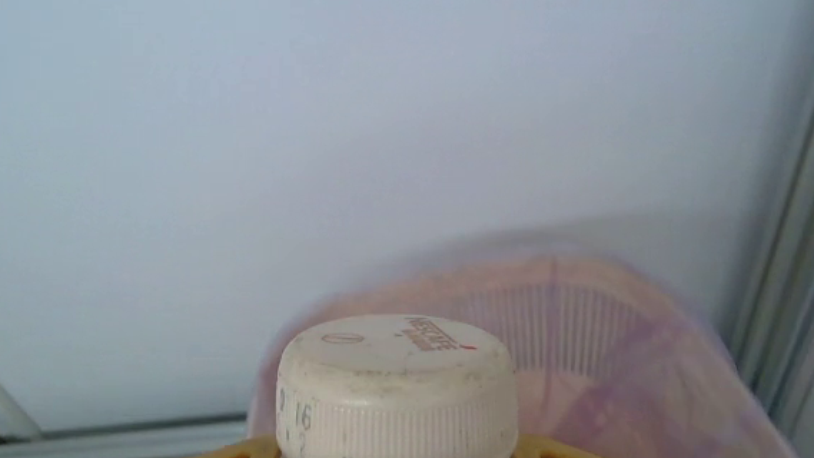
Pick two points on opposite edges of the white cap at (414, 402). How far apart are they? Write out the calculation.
True size ≈ 3.2 cm
Edge pixels: (276, 402), (517, 402)
Size in pixels = 517 − 276 = 241 px
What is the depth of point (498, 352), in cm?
7.8
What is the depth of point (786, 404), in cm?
55.5
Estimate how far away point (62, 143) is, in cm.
52.3
